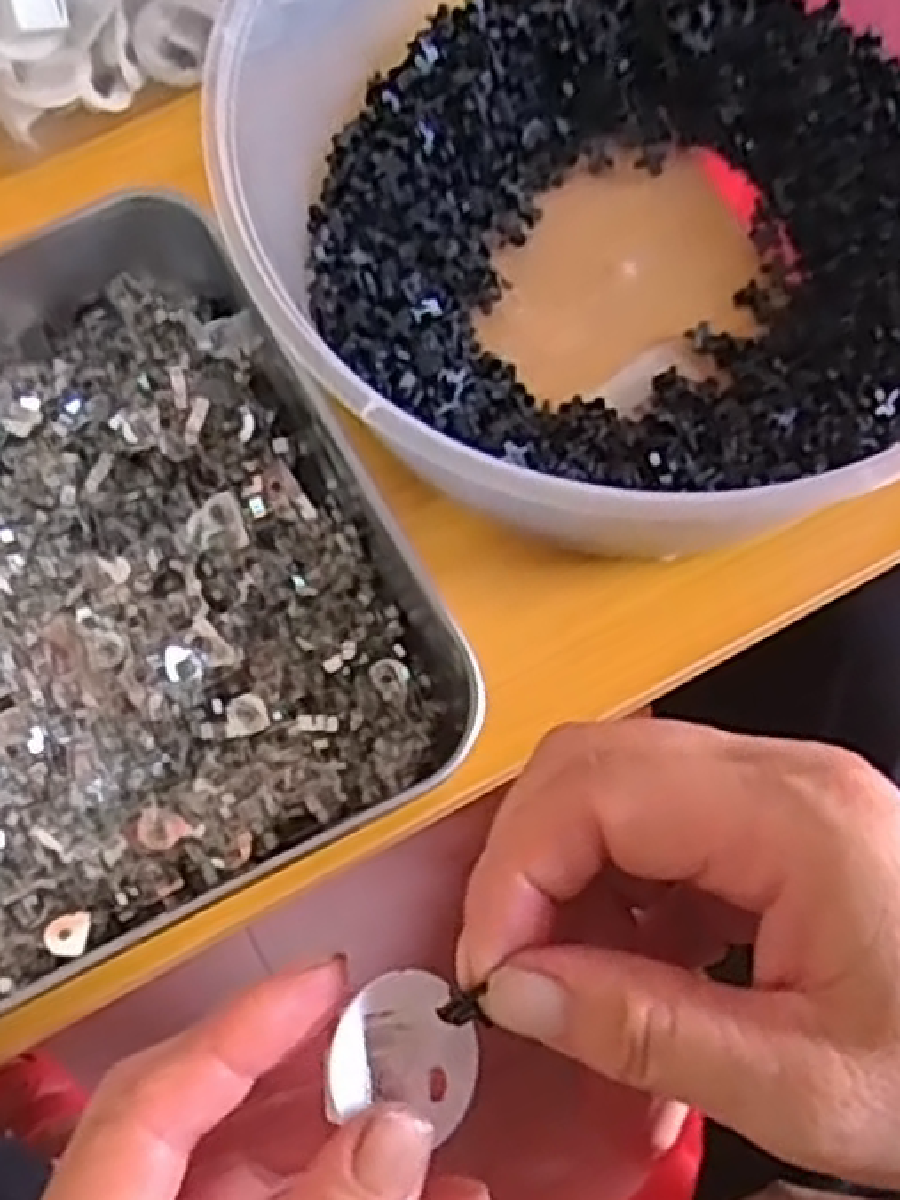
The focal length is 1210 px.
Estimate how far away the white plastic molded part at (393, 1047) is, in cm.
22.7
